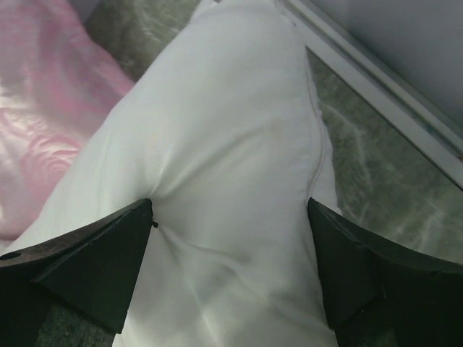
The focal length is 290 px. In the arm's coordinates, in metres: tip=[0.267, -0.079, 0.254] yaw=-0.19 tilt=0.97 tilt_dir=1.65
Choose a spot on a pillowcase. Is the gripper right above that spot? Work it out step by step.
Pillowcase: at (218, 137)
Spot straight below the gripper: (227, 207)
Gap right in the image ≈ -0.007 m
Gap up in the image ≈ 0.037 m
Image right, in the arm's axes = (cos(yaw), sin(yaw)) = (cos(-0.19), sin(-0.19)) = (0.982, -0.189)
Image up, in the arm's axes = (-sin(yaw), cos(yaw)) = (0.189, 0.982)
Move = gap right × image right + gap up × image up = -0.007 × (0.982, -0.189) + 0.037 × (0.189, 0.982) = (0.000, 0.038) m
New position = tip + move = (0.267, -0.079) + (0.000, 0.038) = (0.267, -0.041) m
Length of the move = √(0.000² + 0.038²) = 0.038 m
Lined up (within 0.02 m)? 0.038 ≥ 0.02, so no
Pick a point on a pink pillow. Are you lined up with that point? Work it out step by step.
Pink pillow: at (61, 84)
Spot straight below the gripper: (227, 207)
Gap right in the image ≈ -0.289 m
Gap up in the image ≈ 0.143 m
Image right, in the arm's axes = (cos(yaw), sin(yaw)) = (cos(-0.19), sin(-0.19)) = (0.982, -0.189)
Image up, in the arm's axes = (-sin(yaw), cos(yaw)) = (0.189, 0.982)
Move = gap right × image right + gap up × image up = -0.289 × (0.982, -0.189) + 0.143 × (0.189, 0.982) = (-0.257, 0.195) m
New position = tip + move = (0.267, -0.079) + (-0.257, 0.195) = (0.010, 0.116) m
Length of the move = √((-0.257)² + 0.195²) = 0.323 m
Lined up (within 0.02 m)? 0.323 ≥ 0.02, so no
